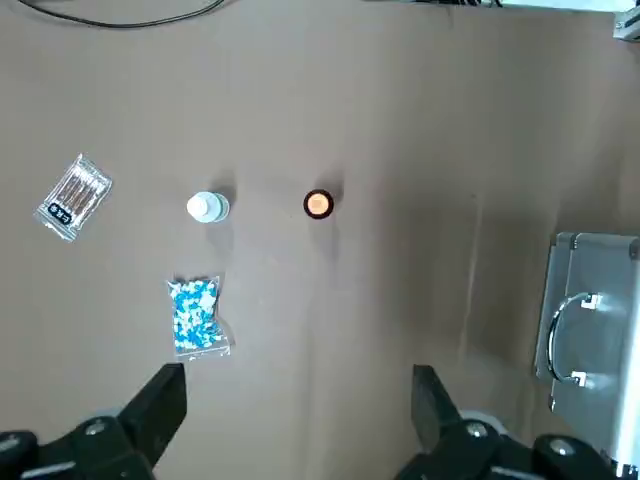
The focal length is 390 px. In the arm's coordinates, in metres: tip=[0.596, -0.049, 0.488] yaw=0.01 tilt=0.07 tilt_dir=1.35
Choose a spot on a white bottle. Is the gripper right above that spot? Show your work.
White bottle: at (207, 207)
Where the gripper would land: (317, 259)
Error right in the picture ≈ -0.154 m
Error up in the picture ≈ 0.084 m
Picture right, in the arm's axes = (cos(yaw), sin(yaw)) = (cos(0.01), sin(0.01)) = (1.000, 0.010)
Picture up, in the arm's axes = (-sin(yaw), cos(yaw)) = (-0.010, 1.000)
Move = error right * picture right + error up * picture up = -0.154 * (1.000, 0.010) + 0.084 * (-0.010, 1.000) = (-0.155, 0.082) m
New position = tip + move = (0.596, -0.049) + (-0.155, 0.082) = (0.441, 0.033) m
Length of the move = sqrt((-0.155)^2 + 0.082^2) = 0.175 m
Lined up (within 0.02 m)? 0.175 >= 0.02, so no
